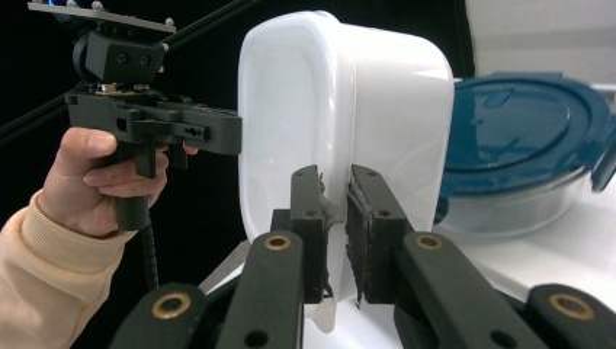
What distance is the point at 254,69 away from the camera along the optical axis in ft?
0.583

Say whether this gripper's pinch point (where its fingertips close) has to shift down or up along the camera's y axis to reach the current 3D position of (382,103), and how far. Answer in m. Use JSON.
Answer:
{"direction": "up", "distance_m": 0.035}

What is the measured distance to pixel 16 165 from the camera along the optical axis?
33.77 inches

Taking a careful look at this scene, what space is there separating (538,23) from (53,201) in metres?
1.661

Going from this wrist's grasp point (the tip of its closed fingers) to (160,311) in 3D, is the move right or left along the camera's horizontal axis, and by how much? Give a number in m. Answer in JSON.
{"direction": "left", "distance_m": 0.034}

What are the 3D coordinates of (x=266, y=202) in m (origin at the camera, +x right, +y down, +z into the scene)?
(-0.023, 0.016, 0.179)

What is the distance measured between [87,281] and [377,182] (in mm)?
295

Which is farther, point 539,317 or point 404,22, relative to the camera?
point 404,22

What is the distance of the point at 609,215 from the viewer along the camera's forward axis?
0.213 meters

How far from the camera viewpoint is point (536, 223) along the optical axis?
0.701 ft

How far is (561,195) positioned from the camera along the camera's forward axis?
20.3 cm

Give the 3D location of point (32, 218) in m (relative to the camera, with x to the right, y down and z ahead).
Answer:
(-0.223, 0.036, 0.255)

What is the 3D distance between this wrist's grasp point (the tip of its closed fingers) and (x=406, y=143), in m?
0.056

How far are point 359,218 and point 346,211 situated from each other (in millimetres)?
26

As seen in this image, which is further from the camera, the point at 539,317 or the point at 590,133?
the point at 590,133

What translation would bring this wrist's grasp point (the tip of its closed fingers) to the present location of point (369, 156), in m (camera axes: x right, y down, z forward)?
(0.017, -0.014, 0.021)

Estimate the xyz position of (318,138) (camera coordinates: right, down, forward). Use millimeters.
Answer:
(4, -14, 124)

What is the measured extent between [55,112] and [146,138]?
90.3cm

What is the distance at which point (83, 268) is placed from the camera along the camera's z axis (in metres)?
0.273

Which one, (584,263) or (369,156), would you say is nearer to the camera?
(369,156)

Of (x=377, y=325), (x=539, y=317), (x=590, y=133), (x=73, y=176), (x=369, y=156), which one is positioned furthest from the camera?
(x=377, y=325)

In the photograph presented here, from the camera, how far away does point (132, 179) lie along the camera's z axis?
0.239 m

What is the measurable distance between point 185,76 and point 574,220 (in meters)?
1.075

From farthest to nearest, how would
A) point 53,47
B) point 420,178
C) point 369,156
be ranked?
point 53,47 > point 420,178 > point 369,156

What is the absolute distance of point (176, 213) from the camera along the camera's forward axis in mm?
1044

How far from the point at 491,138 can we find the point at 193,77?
1.031m

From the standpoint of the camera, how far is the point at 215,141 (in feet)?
0.637
